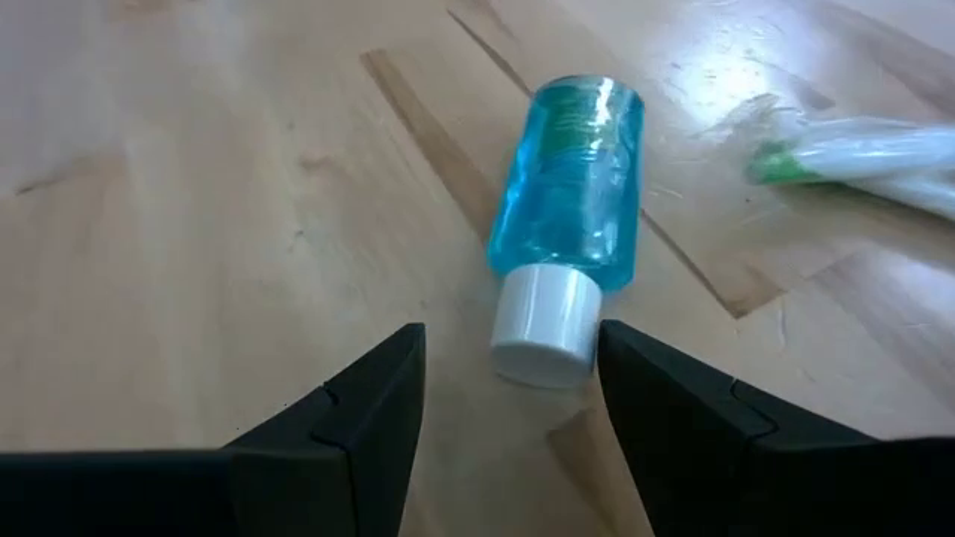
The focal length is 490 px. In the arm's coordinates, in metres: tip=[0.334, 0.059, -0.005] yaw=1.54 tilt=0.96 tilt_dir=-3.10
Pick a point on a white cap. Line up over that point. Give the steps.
White cap: pixel (546, 325)
Spot straight below the gripper: (522, 349)
Offset right in the picture ≈ 0.005 m
Offset up in the picture ≈ -0.001 m
Picture right, in the arm's axes = (cos(yaw), sin(yaw)) = (cos(1.54), sin(1.54)) = (0.031, 1.000)
Picture up, in the arm's axes = (-sin(yaw), cos(yaw)) = (-1.000, 0.031)
Move = offset right × picture right + offset up × picture up = 0.005 × (0.031, 1.000) + (-0.001) × (-1.000, 0.031) = (0.001, 0.005) m
New position = tip + move = (0.334, 0.059) + (0.001, 0.005) = (0.335, 0.064) m
Length of the move = √(0.001² + 0.005²) = 0.005 m
Lined up before moving (within 0.02 m)? 0.005 < 0.02, so yes
